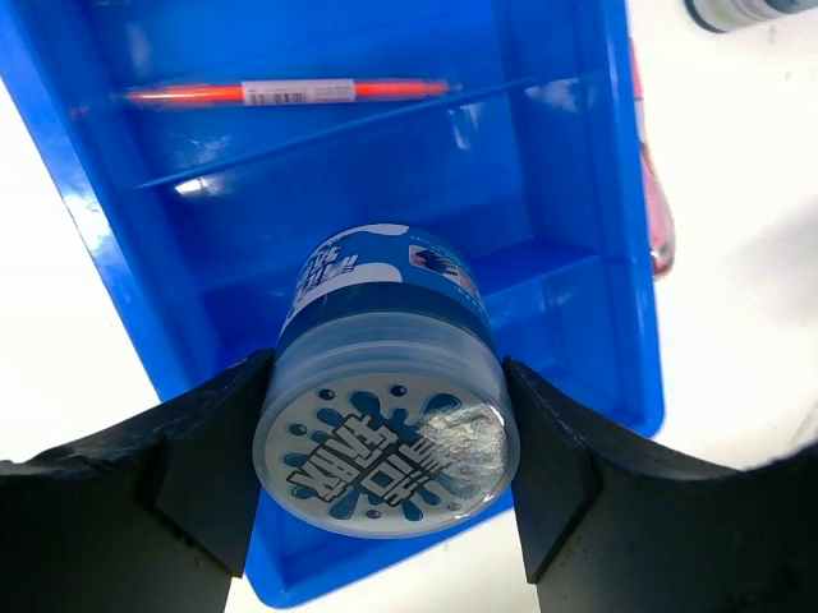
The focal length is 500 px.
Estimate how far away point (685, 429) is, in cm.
36.7
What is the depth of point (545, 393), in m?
0.109
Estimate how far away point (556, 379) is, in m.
0.292
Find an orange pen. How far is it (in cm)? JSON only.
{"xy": [302, 90], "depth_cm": 22.1}
